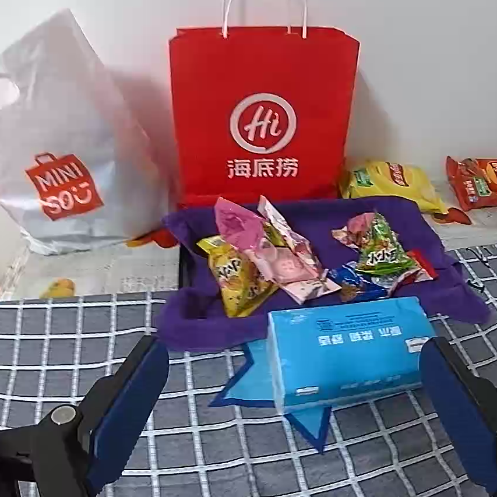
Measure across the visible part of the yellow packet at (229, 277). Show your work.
Real size ≈ 7.9 cm
Edge pixels: (207, 255), (257, 306)
Apparent size = √((257 - 207)² + (306 - 255)²) = 71 px
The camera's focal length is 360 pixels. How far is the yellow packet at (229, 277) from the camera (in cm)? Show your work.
Depth = focal length × real size / apparent size = 360 × 7.9 / 71 = 40.1 cm
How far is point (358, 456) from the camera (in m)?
0.272
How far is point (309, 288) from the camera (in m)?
0.397
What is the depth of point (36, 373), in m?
0.294
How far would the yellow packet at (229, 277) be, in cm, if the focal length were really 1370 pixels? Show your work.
Depth = focal length × real size / apparent size = 1370 × 7.9 / 71 = 152.4 cm
